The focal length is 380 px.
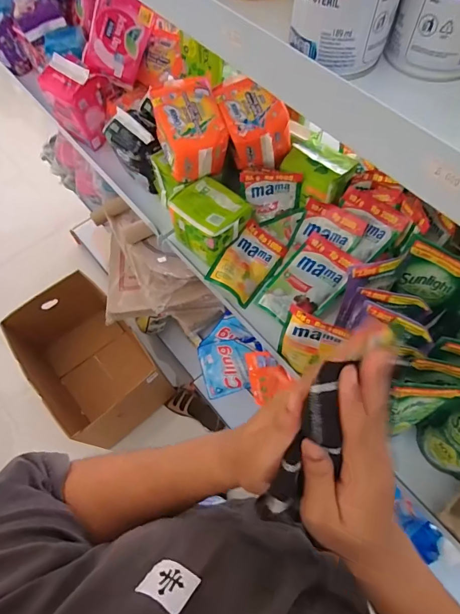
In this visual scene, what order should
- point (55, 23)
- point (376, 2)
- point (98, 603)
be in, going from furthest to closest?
point (55, 23) → point (98, 603) → point (376, 2)

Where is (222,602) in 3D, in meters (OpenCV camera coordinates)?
(-0.005, 0.179, 0.229)

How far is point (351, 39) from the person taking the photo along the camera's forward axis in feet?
0.614

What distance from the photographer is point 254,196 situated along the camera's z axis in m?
0.593

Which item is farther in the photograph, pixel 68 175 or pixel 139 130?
pixel 68 175

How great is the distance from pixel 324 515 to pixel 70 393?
4.608 ft

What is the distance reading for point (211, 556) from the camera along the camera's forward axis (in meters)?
0.258

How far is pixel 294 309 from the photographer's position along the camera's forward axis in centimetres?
46.5

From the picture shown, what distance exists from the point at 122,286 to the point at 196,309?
0.661ft

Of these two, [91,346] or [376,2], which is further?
[91,346]

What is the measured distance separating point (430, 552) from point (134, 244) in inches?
34.75

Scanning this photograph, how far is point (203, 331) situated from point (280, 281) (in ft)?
1.337

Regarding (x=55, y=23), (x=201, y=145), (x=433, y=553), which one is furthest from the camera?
(x=55, y=23)

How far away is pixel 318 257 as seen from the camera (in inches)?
22.52

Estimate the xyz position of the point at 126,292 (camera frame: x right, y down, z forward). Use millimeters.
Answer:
(-251, -35, 915)

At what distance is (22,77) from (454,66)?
986 millimetres

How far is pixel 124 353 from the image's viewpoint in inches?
59.27

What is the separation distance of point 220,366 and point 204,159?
520 mm

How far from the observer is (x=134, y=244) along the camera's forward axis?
0.963 meters

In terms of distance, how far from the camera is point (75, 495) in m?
0.333

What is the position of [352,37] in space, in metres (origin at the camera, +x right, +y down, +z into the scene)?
(0.060, -0.133, 0.187)

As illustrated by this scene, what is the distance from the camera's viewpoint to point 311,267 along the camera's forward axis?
1.872ft

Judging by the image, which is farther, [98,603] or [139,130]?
[139,130]
